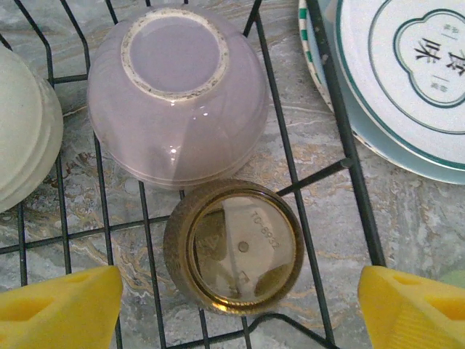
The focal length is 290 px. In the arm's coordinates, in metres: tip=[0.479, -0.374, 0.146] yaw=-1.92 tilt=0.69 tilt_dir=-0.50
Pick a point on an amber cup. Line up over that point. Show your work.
Amber cup: at (234, 247)
Where the gripper would land: (235, 276)
Error right in the picture: about -0.001 m
Error up in the picture: about 0.011 m
Picture right, in the arm's axes = (cos(yaw), sin(yaw)) = (cos(-1.92), sin(-1.92)) = (-0.342, -0.940)
Picture up, in the arm's axes = (-sin(yaw), cos(yaw)) = (0.940, -0.342)
Move = error right * picture right + error up * picture up = -0.001 * (-0.342, -0.940) + 0.011 * (0.940, -0.342) = (0.011, -0.003) m
Target = tip + move = (0.479, -0.374) + (0.011, -0.003) = (0.490, -0.377) m
Distance to move = sqrt(0.011^2 + (-0.003)^2) = 0.011 m
Lined up already (within 0.02 m)? 0.011 < 0.02, so yes
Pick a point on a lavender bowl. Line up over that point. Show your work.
Lavender bowl: at (178, 91)
Where the gripper would land: (235, 276)
Error right in the picture: about -0.026 m
Error up in the picture: about 0.082 m
Picture right, in the arm's axes = (cos(yaw), sin(yaw)) = (cos(-1.92), sin(-1.92)) = (-0.342, -0.940)
Picture up, in the arm's axes = (-sin(yaw), cos(yaw)) = (0.940, -0.342)
Move = error right * picture right + error up * picture up = -0.026 * (-0.342, -0.940) + 0.082 * (0.940, -0.342) = (0.086, -0.004) m
Target = tip + move = (0.479, -0.374) + (0.086, -0.004) = (0.565, -0.378) m
Distance to move = sqrt(0.086^2 + (-0.004)^2) = 0.086 m
Lined up already (within 0.02 m)? 0.086 >= 0.02, so no
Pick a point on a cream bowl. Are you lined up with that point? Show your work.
Cream bowl: at (25, 131)
Where the gripper would land: (235, 276)
Error right in the picture: about -0.113 m
Error up in the picture: about 0.073 m
Picture right, in the arm's axes = (cos(yaw), sin(yaw)) = (cos(-1.92), sin(-1.92)) = (-0.342, -0.940)
Picture up, in the arm's axes = (-sin(yaw), cos(yaw)) = (0.940, -0.342)
Move = error right * picture right + error up * picture up = -0.113 * (-0.342, -0.940) + 0.073 * (0.940, -0.342) = (0.107, 0.081) m
Target = tip + move = (0.479, -0.374) + (0.107, 0.081) = (0.586, -0.293) m
Distance to move = sqrt(0.107^2 + 0.081^2) = 0.134 m
Lined up (within 0.02 m)? 0.134 >= 0.02, so no
